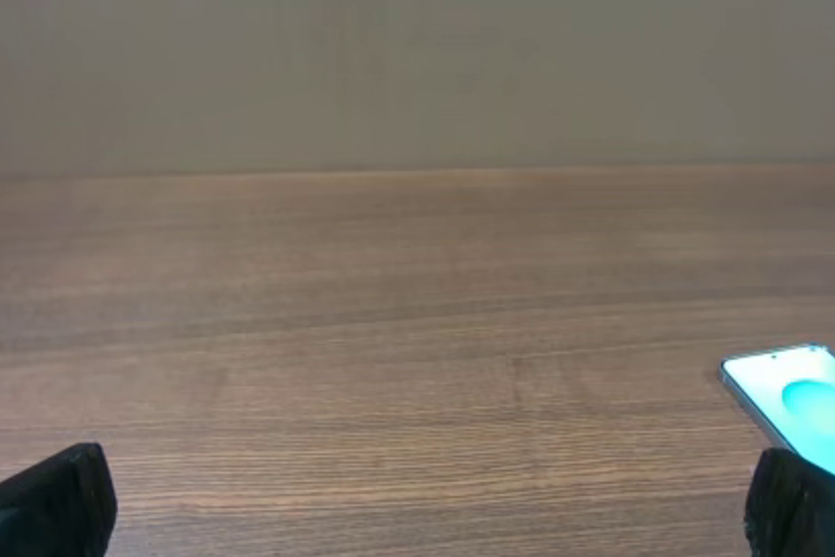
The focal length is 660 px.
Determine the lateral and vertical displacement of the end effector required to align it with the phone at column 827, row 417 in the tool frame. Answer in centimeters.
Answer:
Shift 19.6 cm to the right and 15.2 cm down.
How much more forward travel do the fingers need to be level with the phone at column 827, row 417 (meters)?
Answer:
0.190 m.
